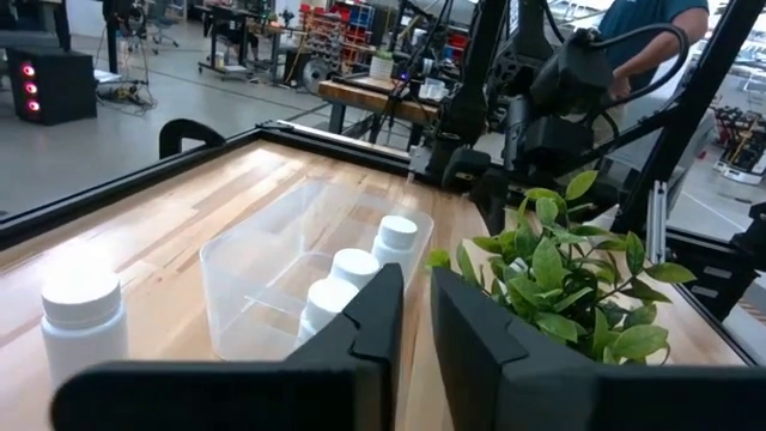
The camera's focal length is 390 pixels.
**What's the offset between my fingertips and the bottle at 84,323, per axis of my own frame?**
Left: 179 millimetres, down: 73 millimetres and forward: 84 millimetres

